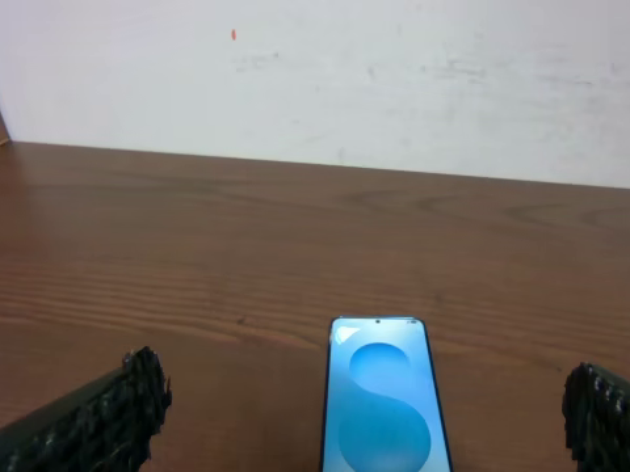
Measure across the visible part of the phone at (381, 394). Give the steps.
Real size: about 7.3 cm
Edges: (326, 394), (436, 394)
Apparent size = 436 - 326 = 110 px
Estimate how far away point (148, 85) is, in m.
0.587
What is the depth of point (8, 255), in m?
0.401
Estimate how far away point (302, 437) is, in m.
0.263
